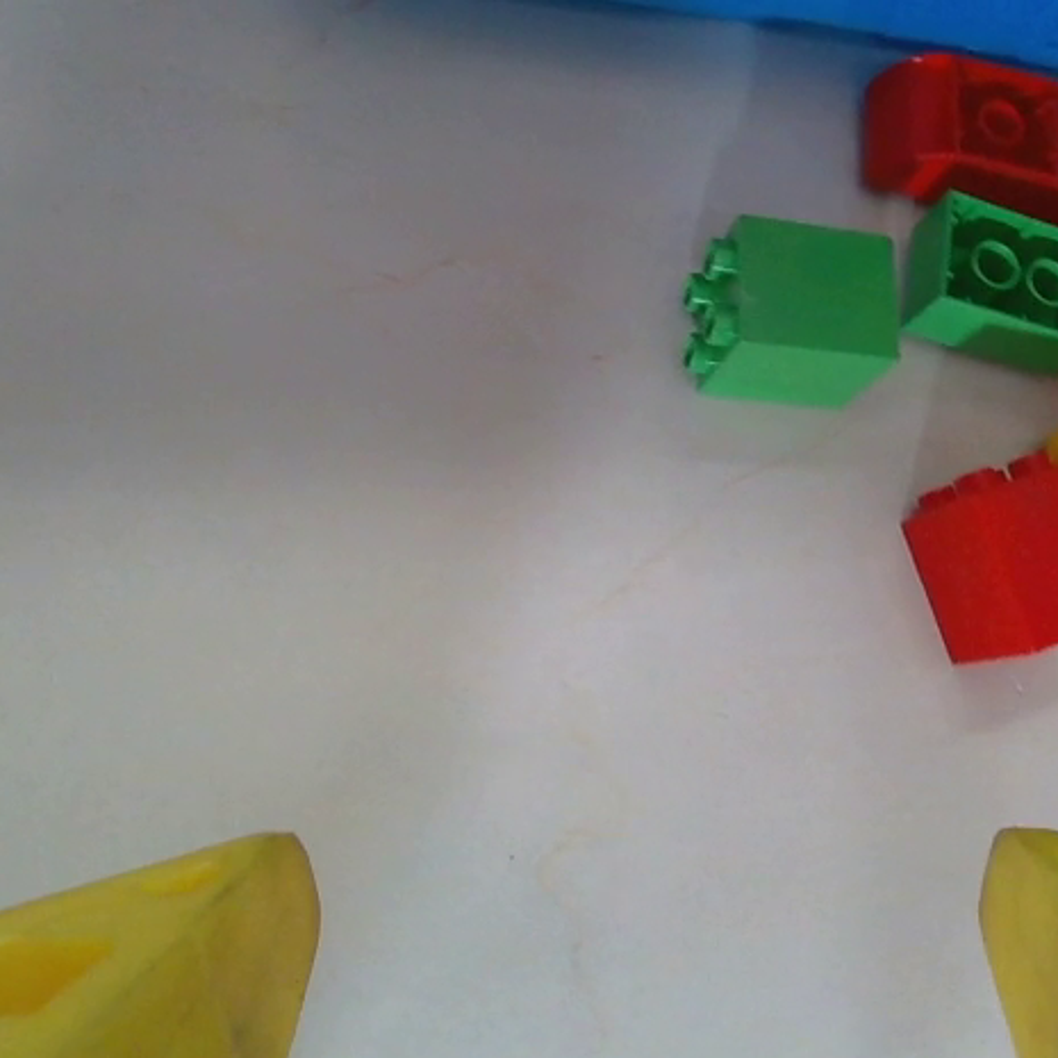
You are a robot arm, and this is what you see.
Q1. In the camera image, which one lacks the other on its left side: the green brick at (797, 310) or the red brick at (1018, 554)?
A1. the green brick

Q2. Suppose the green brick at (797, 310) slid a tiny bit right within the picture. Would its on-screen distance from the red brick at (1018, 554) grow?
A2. no

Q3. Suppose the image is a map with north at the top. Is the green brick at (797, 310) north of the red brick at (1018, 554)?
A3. yes

